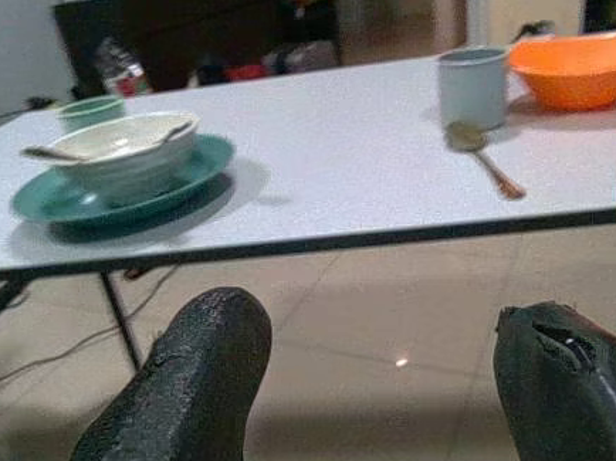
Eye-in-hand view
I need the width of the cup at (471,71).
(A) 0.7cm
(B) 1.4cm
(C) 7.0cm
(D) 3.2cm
(C) 7.0cm
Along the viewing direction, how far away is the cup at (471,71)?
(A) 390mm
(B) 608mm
(B) 608mm
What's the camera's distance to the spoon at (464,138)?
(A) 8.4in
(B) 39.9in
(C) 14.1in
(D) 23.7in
(D) 23.7in
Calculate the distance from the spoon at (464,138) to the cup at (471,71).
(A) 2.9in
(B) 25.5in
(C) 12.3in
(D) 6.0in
(A) 2.9in
